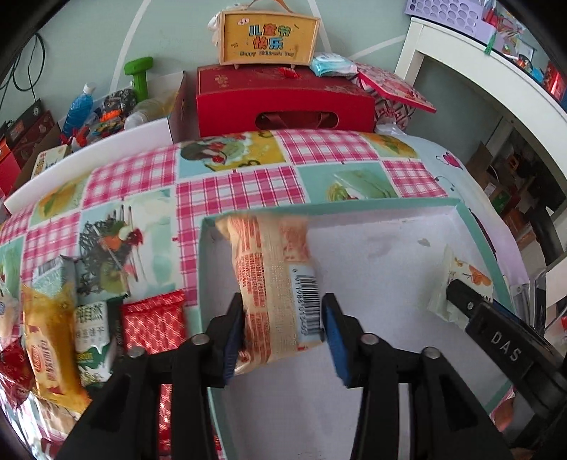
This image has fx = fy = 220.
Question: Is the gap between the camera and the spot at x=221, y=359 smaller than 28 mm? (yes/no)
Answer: no

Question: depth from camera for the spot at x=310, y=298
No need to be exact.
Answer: ~106 mm

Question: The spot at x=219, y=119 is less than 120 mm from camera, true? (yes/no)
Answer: no

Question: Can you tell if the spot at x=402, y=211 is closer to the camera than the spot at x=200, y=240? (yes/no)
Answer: no

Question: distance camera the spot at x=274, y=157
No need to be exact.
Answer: ~233 mm

